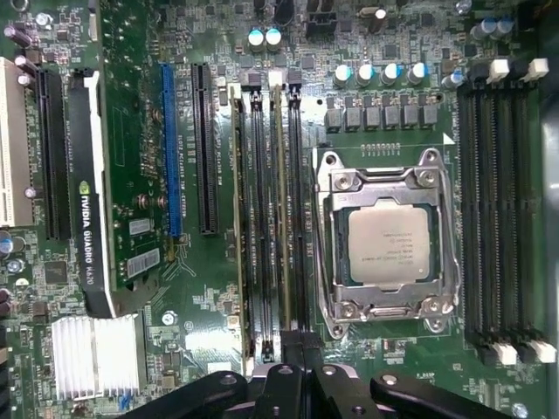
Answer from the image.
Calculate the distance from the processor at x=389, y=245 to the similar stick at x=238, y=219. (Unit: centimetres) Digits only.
8.1
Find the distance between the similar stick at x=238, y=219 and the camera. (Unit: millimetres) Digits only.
171
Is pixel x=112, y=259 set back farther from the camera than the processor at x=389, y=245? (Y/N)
N.
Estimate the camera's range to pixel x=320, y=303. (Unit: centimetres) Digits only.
19.0
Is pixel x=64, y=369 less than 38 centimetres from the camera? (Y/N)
Y.
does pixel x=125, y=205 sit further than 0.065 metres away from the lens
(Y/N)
Y.
